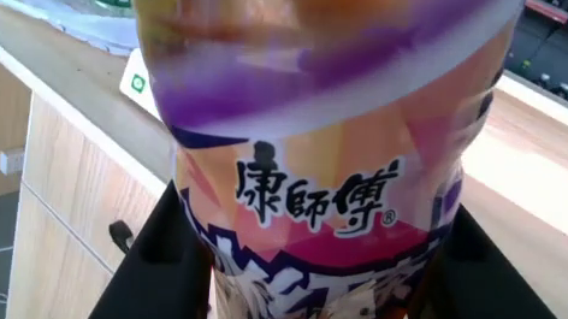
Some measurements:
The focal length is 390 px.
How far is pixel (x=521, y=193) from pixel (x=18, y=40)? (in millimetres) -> About 768 millimetres.
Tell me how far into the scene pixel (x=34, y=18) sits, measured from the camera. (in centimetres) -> Around 50.1 centimetres.
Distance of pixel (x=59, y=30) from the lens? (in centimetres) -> The camera is 49.7 centimetres from pixel (x=59, y=30).
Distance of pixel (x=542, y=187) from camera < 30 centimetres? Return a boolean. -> False
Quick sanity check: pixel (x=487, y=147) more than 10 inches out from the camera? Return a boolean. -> True
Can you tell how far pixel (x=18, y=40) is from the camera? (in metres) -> Around 0.444 metres.
